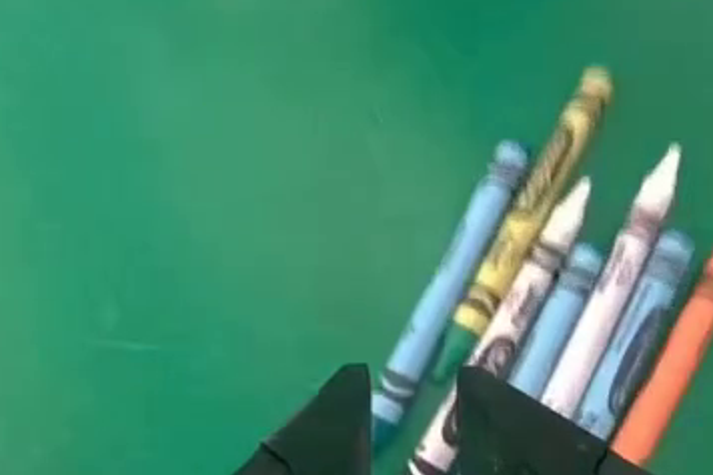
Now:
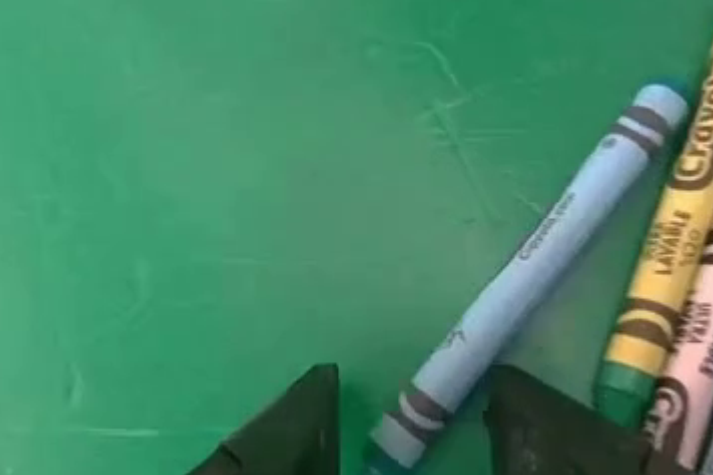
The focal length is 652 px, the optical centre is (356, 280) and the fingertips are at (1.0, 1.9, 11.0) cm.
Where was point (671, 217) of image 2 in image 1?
[506, 236]
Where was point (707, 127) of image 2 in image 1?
[538, 182]
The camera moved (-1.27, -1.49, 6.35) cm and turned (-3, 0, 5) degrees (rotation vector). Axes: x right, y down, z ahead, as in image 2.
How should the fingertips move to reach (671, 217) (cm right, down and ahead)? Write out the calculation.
Same point in image 1: (506, 236)
Lens distortion: small
Without the rotation = (506, 236) rotated by (3, 0, -5) degrees = (501, 189)
Shift in x = 501 - 671 = -170 px
Pixels from centre = 501 - 356 = 145 px
Depth = (focal length * move right - pixels from centre * move ahead) / shift = (652 * (-1.27) - 145 * 6.35) / (-170) = (-828.04 - 920.75) / (-170) = -1748.79 / (-170) = 10.3 cm
Right of the camera = (x - centre x) * depth / focal length = (671 - 356) * 10.3 / 652 = 5.0 cm
Down from the camera = (y - centre y) * depth / focal length = (217 - 280) * 10.3 / 652 = -1.0 cm
Offset = (right, down, depth) - fingertips = (5.0, -1.0, 10.3) - (1.0, 1.9, 11.0) = (4.0, -2.9, -0.7) cm
Between the fingers? no
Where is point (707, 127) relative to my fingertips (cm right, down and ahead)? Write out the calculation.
Same point in image 1: (538, 182)
Lens distortion: small
Without the rotation = (538, 182) rotated by (3, 0, -5) degrees = (529, 131)
Shift in x = 529 - 707 = -178 px
Pixels from centre = 529 - 356 = 173 px
Depth = (focal length * move right - pixels from centre * move ahead) / shift = (652 * (-1.27) - 173 * 6.35) / (-178) = (-828.04 - 1098.55) / (-178) = -1926.59 / (-178) = 10.8 cm
Right of the camera = (x - centre x) * depth / focal length = (707 - 356) * 10.8 / 652 = 5.8 cm
Down from the camera = (y - centre y) * depth / focal length = (127 - 280) * 10.8 / 652 = -2.5 cm
Offset = (right, down, depth) - fingertips = (5.8, -2.5, 10.8) - (1.0, 1.9, 11.0) = (4.8, -4.4, -0.2) cm
Between the fingers? no
